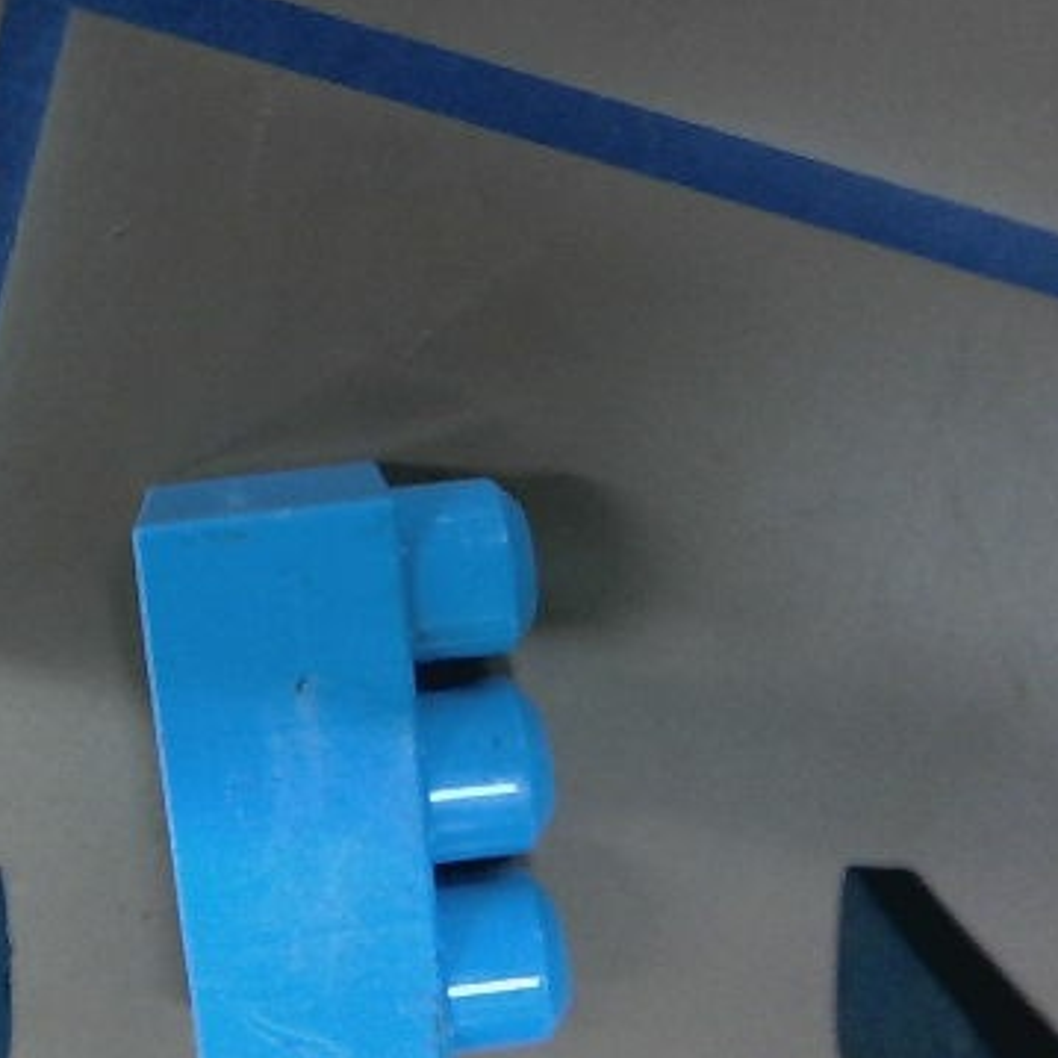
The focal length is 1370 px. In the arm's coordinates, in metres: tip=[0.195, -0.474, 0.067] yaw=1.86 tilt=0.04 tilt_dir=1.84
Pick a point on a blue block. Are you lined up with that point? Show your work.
Blue block: pixel (319, 814)
Spot straight below the gripper: (404, 776)
Error right in the image ≈ -0.012 m
Error up in the image ≈ -0.006 m
Image right, in the arm's axes = (cos(yaw), sin(yaw)) = (cos(1.86), sin(1.86)) = (-0.285, 0.958)
Image up, in the arm's axes = (-sin(yaw), cos(yaw)) = (-0.958, -0.285)
Move = error right × image right + error up × image up = -0.012 × (-0.285, 0.958) + (-0.006) × (-0.958, -0.285) = (0.009, -0.010) m
New position = tip + move = (0.195, -0.474) + (0.009, -0.010) = (0.204, -0.484) m
Length of the move = √(0.009² + (-0.010)²) = 0.013 m
Lined up (within 0.02 m)? 0.013 < 0.02, so yes
